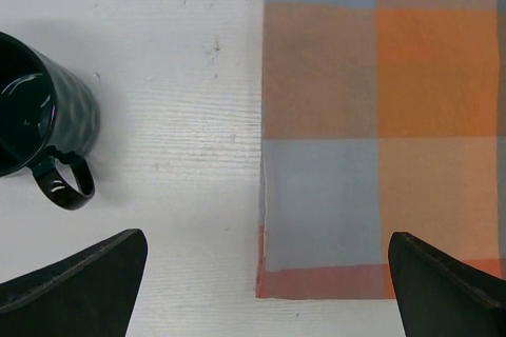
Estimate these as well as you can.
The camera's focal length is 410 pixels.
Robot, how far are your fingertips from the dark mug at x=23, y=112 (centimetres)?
26.4
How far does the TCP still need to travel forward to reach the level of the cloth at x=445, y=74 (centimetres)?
21.0
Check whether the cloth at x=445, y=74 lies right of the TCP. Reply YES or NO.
YES.
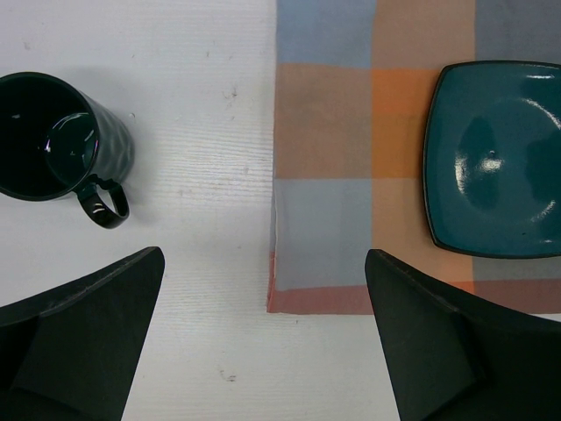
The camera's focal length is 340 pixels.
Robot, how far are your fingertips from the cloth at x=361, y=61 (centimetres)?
25.5
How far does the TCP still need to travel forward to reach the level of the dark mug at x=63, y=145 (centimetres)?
16.2
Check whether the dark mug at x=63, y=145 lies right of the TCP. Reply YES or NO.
NO.
